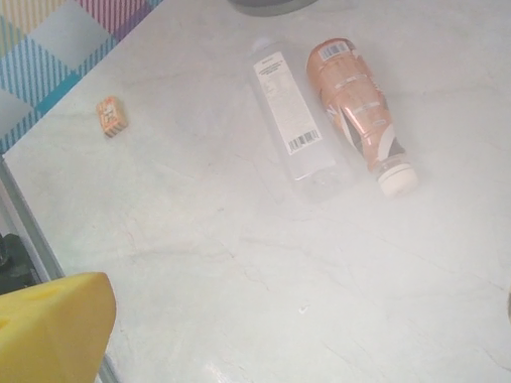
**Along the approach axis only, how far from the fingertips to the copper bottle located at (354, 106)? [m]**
0.270 meters

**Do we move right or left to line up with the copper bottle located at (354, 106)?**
right

